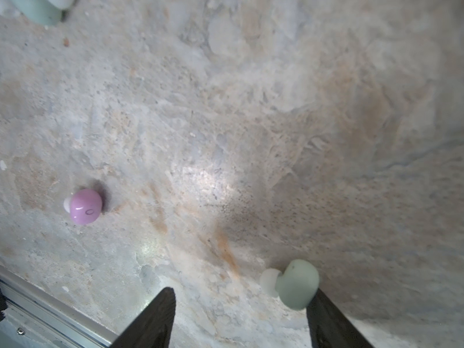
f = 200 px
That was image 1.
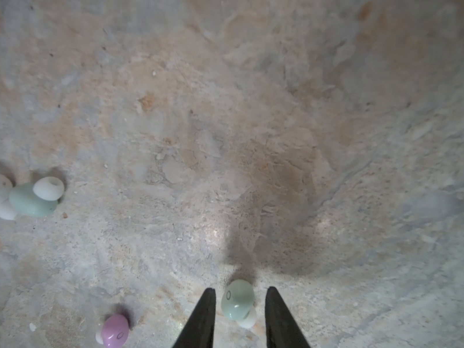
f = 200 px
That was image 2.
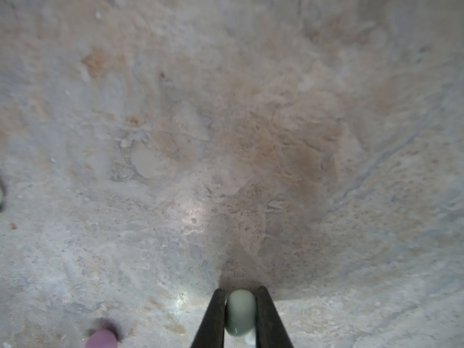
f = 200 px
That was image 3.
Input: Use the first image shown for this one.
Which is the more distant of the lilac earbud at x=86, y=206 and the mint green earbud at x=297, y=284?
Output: The lilac earbud is deeper.
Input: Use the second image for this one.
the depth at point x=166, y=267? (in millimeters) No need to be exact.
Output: 118 mm, roughly.
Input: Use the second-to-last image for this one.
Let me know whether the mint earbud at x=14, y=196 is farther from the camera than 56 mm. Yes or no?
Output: Yes.
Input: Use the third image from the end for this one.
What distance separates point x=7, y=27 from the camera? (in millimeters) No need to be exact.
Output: Estimated at 109 mm.
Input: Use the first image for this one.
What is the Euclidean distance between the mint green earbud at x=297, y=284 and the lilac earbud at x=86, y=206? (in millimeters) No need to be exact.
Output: 121 mm or so.
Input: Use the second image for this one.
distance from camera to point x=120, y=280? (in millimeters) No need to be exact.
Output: Close to 128 mm.
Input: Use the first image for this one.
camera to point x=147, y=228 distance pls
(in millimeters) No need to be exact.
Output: I'd estimate 120 mm.
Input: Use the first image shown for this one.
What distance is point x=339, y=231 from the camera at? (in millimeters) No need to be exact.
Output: Depth: 80 mm.
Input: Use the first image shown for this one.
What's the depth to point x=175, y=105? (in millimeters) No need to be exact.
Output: Depth: 89 mm.
